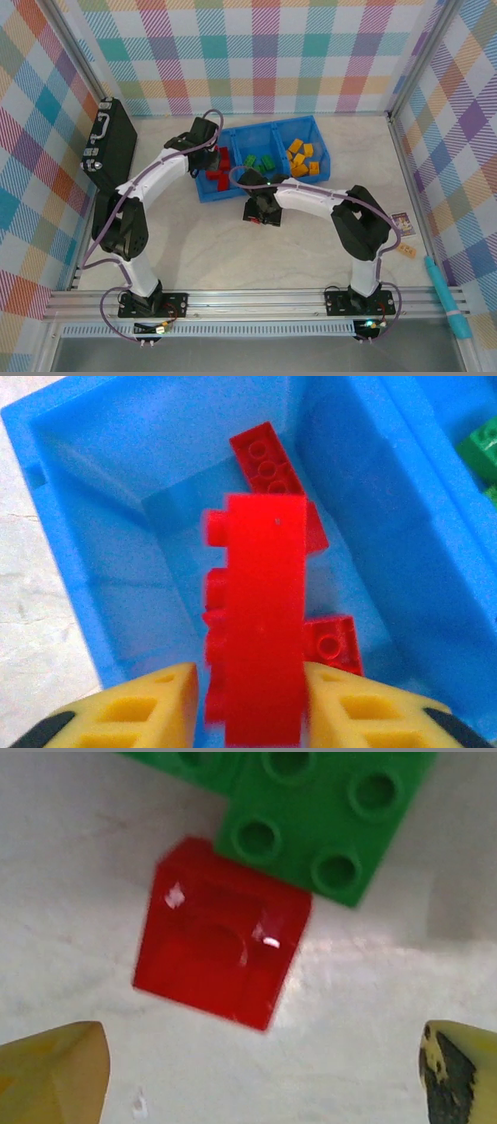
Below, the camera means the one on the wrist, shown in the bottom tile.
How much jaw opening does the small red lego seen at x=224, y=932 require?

3.2 cm.

